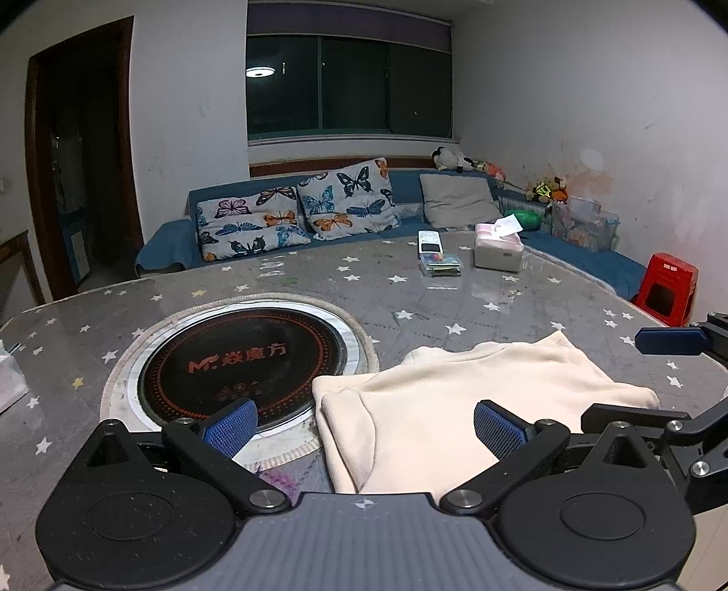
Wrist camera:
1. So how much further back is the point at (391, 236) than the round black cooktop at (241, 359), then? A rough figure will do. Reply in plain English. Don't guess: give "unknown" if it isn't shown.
Compared with the round black cooktop at (241, 359), the point at (391, 236) is farther from the lens by 64 inches.
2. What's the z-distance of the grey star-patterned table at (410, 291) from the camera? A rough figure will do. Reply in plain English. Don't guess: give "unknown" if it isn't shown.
Along the camera's viewing axis, the grey star-patterned table at (410, 291) is 19 inches out.
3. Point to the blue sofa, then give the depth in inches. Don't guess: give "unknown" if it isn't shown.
(168, 245), 50 inches
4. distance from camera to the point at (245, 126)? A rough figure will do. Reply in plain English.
The photo places the point at (245, 126) at a depth of 71 inches.
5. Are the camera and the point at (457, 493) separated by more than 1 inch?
Yes
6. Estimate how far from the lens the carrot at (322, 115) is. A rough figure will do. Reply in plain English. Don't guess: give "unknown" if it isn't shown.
unknown
